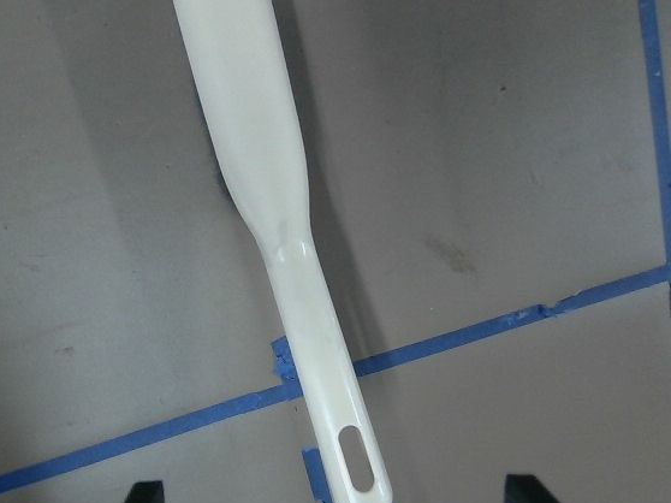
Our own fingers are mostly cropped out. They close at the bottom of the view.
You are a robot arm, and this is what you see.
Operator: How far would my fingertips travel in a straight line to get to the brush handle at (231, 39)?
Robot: approx. 17.3 cm
